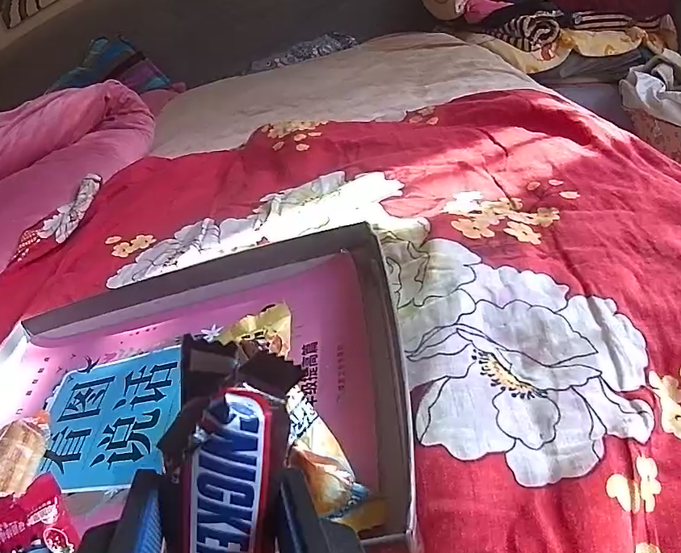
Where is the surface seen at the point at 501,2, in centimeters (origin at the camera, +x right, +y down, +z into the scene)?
(56.1, -88.5, 136.7)

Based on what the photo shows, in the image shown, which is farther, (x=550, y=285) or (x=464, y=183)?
(x=464, y=183)

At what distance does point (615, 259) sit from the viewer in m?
0.282

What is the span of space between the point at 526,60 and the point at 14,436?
1.568m

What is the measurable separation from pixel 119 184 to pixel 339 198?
15.58 inches

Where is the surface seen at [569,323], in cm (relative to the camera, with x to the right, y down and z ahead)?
(12.4, 2.0, 24.6)

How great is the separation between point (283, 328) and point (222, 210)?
0.329m

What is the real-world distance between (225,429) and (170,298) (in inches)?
10.91

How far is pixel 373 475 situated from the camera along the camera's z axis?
0.637 feet

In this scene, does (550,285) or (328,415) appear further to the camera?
(550,285)

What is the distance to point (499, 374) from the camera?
9.20 inches

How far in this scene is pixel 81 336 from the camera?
0.362 metres

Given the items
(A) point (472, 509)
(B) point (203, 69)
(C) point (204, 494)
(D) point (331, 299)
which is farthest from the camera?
(B) point (203, 69)

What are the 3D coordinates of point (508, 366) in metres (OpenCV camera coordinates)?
(0.087, 0.042, 0.239)

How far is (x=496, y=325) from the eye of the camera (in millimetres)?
260

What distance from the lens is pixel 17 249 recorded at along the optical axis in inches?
22.03

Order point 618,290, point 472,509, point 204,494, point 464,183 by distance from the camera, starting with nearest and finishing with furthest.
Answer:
point 204,494, point 472,509, point 618,290, point 464,183

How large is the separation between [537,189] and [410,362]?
228 millimetres

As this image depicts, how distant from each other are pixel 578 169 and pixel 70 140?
896mm

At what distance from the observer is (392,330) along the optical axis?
0.243 metres

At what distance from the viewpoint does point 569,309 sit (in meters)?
0.253

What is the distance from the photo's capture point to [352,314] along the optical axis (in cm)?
29.2

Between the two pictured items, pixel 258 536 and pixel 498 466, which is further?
pixel 498 466
